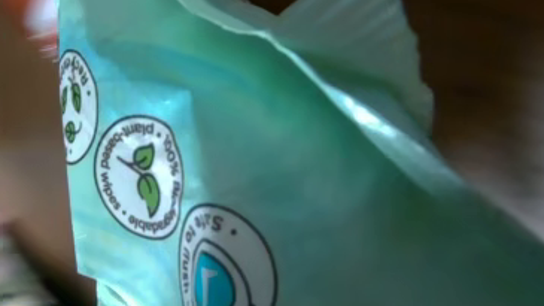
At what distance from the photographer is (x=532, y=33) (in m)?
0.091

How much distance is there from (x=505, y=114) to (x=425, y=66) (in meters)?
0.017

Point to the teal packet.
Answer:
(343,248)

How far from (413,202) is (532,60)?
0.111 ft

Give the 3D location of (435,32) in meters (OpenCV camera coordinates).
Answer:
(0.031, -0.023, 0.101)

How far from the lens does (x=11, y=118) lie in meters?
0.325

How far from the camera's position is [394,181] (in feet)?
0.270

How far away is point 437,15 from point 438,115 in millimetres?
21

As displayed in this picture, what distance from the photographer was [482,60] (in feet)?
0.321

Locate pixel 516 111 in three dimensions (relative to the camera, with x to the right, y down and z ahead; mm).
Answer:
(44, -7, 98)

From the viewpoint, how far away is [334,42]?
96mm

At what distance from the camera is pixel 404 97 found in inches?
3.77

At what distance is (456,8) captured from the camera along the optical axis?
0.097 m

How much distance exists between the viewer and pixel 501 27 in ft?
0.305

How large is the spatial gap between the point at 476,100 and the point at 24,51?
0.232 meters
